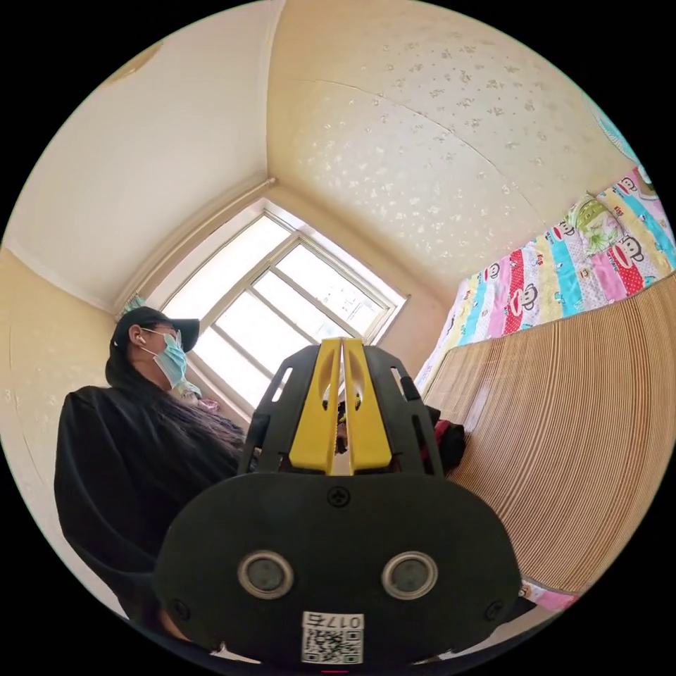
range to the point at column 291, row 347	1.83 meters
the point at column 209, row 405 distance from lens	1.33 meters
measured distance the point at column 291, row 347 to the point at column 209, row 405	0.90 meters
